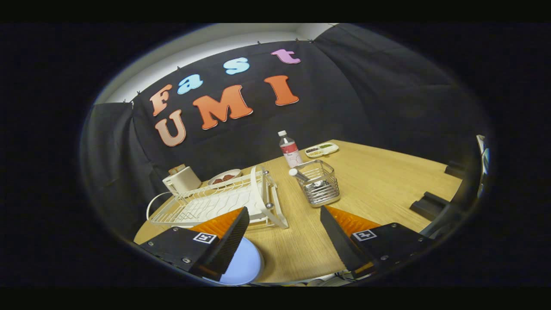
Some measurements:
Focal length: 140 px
I need the actual distance from point (321, 88) to the white dish rack at (215, 202), not the on-screen one. Report lengths in m. Leave out the unit.
0.908
I need the actual distance from point (180, 126) to point (292, 234), not the on-screen one. Report lengths in m. Leave out the unit.
0.971
I need the actual distance from point (395, 153) to point (208, 97), not the on-screen one. Report lengths in m. Leave out the unit.
1.001
I need the actual distance from point (327, 90) to point (184, 107), not the on-screen one. Report lengths in m. Leave out the unit.
0.950
Depth ordering question: the white dish rack at (215, 202) in front of point (321, 88) relative to the camera? Write 1 for yes and 0 for no.
1
Depth check: is point (180, 126) in front of point (395, 153) from the camera's point of view? Write 1 for yes and 0 for no.
0
Depth order question: does point (292, 234) come after point (208, 97) going away from the camera? Write 1 for yes and 0 for no.
0
Say the depth of point (327, 90). Report lengths in m. Leave out the unit.
0.757
